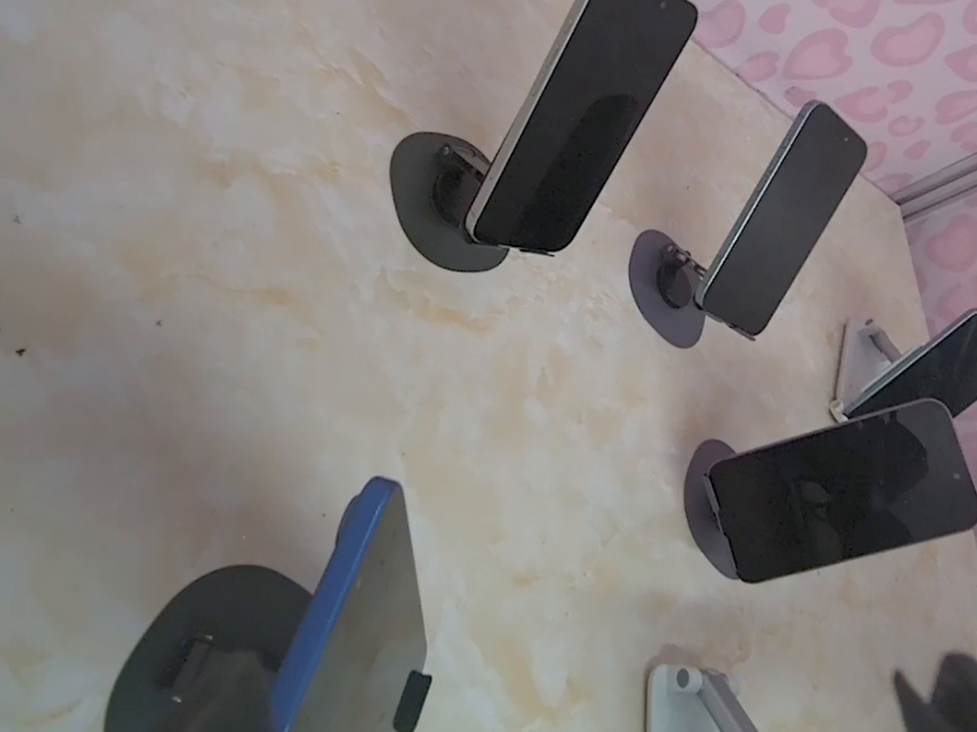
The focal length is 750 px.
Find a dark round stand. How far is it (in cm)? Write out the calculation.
Position in the image: (421, 175)
Edge pixels: (421, 133), (464, 271)
Size in the image = √((464 - 421)² + (271 - 133)²) = 145 px
Real size ≈ 8.0 cm
Distance from the camera = focal length × real size / size in the image = 750 × 8.0 / 145 = 41.4 cm
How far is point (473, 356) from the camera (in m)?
0.416
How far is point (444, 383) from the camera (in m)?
0.397
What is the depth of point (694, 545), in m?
0.488
